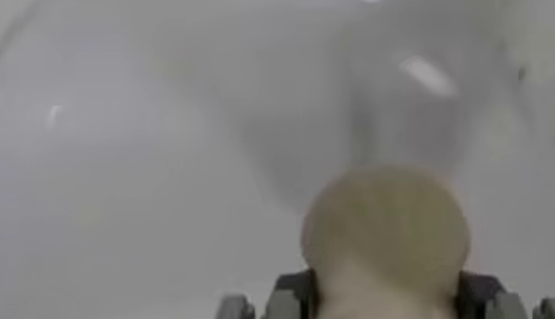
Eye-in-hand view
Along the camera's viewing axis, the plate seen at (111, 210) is 0.304 m out.
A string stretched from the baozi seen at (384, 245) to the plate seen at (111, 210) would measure 0.149 m.
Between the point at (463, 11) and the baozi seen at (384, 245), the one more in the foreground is the baozi seen at (384, 245).
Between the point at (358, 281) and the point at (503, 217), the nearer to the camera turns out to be the point at (358, 281).
